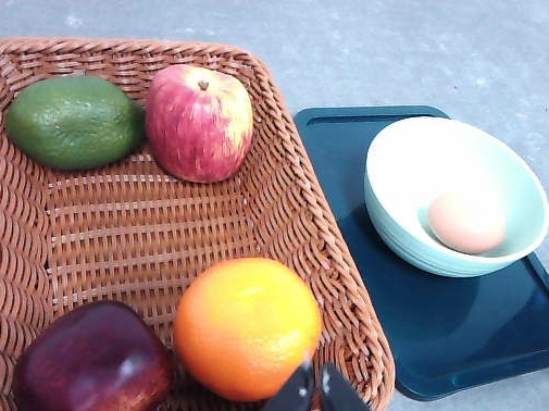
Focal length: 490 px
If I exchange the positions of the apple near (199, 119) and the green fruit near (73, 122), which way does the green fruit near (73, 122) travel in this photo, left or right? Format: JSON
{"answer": "right"}
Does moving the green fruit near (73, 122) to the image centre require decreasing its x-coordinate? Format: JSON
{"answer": "no"}
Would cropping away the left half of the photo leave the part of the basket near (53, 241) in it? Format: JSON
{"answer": "no"}
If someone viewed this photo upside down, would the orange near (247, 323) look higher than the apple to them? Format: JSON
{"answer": "yes"}
